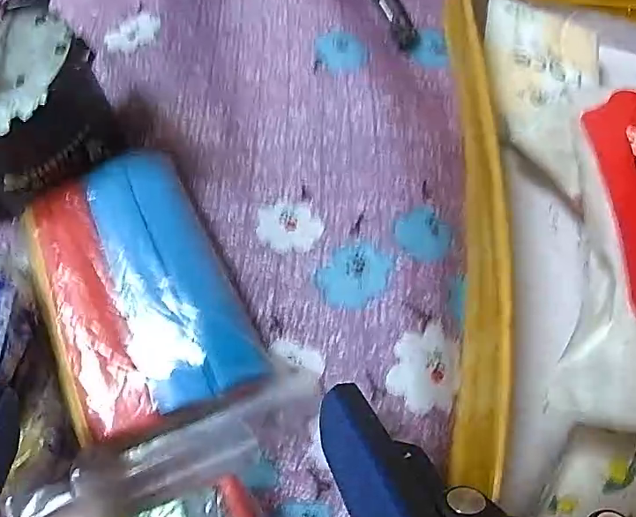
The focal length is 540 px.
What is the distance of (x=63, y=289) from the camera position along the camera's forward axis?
126mm

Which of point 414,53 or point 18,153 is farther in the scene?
point 414,53

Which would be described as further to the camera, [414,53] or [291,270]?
[414,53]

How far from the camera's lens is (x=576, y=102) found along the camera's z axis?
15.3cm

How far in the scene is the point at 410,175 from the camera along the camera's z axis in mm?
164

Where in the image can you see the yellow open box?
[475,167]

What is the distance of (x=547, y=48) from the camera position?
16.7cm

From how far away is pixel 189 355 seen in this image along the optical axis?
4.76 inches

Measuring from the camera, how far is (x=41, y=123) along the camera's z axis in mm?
131

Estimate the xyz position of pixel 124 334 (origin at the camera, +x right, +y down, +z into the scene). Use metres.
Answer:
(-0.045, 0.018, 0.122)

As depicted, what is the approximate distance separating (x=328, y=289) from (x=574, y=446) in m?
0.08

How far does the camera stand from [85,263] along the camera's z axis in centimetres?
12.9

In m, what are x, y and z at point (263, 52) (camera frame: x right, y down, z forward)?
(-0.017, -0.075, 0.188)

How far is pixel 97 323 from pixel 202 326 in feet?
0.09

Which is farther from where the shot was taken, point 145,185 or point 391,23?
point 391,23

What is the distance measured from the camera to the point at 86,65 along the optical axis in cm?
14.3

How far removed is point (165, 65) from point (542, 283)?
147 millimetres

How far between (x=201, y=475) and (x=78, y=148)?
100 mm
